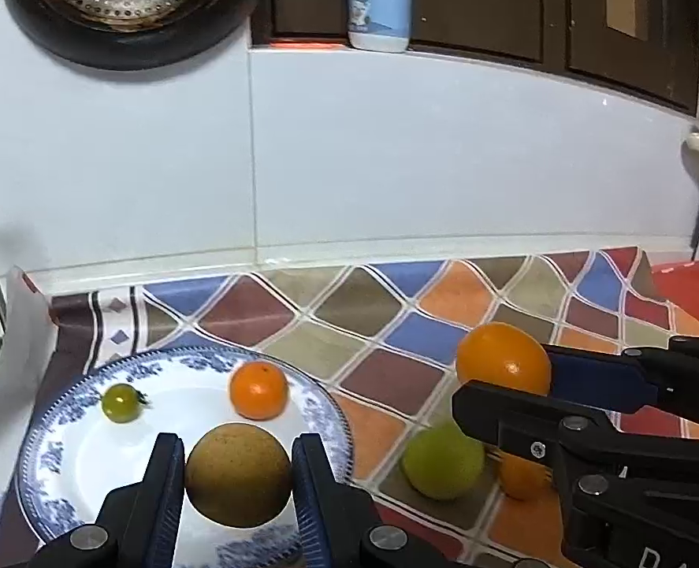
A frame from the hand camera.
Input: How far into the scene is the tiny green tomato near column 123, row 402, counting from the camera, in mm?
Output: 303
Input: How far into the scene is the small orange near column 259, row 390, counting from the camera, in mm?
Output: 316
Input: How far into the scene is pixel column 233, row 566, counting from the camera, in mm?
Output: 212
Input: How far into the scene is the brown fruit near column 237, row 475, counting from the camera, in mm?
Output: 101
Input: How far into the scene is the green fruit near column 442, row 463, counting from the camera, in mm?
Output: 263
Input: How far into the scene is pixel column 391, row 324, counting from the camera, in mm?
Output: 464
